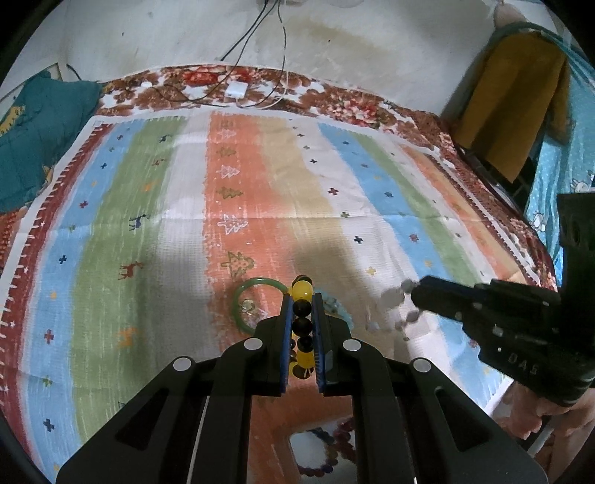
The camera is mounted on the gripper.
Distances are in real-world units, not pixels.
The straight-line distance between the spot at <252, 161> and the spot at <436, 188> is 57.2 cm.
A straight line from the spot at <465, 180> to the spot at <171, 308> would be 115.1 cm long.
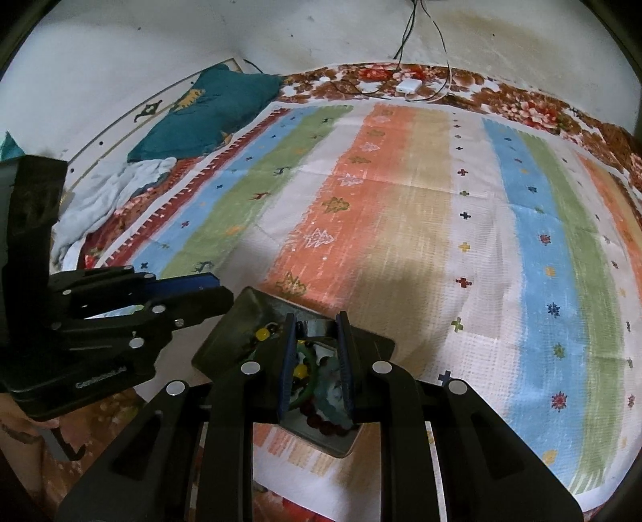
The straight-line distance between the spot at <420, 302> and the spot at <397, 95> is 74.3 cm.
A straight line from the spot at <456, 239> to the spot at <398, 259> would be 8.7 cm long.
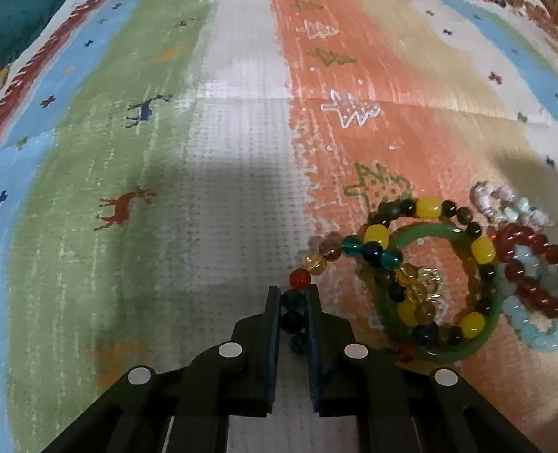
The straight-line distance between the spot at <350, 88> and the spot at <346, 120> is 3.9 cm.
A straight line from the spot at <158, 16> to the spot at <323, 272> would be 35.1 cm long.
